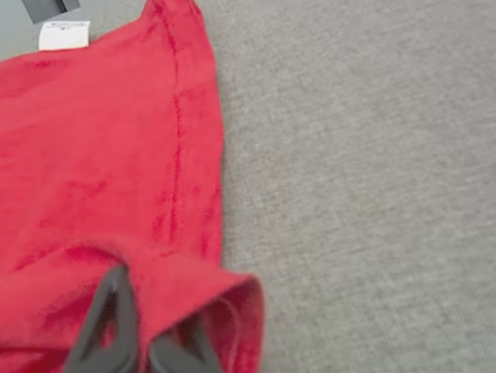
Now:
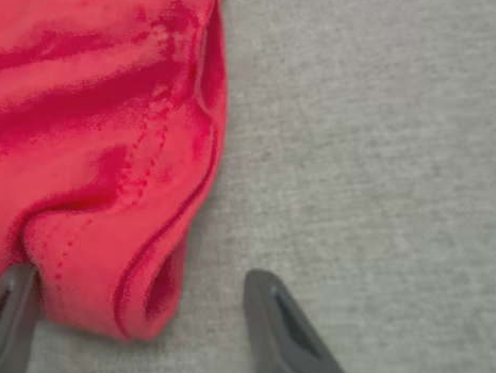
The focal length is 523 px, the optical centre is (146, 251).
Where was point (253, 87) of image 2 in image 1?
[260, 247]
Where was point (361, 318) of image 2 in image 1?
out of view
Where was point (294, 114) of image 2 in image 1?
[301, 271]
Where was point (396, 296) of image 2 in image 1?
out of view
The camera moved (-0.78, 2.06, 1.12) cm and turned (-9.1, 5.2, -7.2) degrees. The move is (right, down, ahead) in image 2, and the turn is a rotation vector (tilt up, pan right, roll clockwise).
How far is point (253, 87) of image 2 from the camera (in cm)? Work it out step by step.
Match in image 1: (260, 247)
Lens distortion: small
With the camera's turn undone = (260, 247) rotated by (9.1, -5.2, 7.2) degrees = (217, 175)
Disparity in y = 175 - 87 = 88 px
Pixels from centre = 175 - 251 = -76 px
Depth = (focal length · move down - pixels from centre · move ahead) / disparity = (523 · 2.06 - (-76) · 1.12) / 88 = (1077.38 - (-85.12)) / 88 = 1162.5 / 88 = 13.2 cm
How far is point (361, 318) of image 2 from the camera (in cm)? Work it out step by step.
Match in image 1: out of view, so can't triangulate
Estimated depth ≈ 9.9 cm
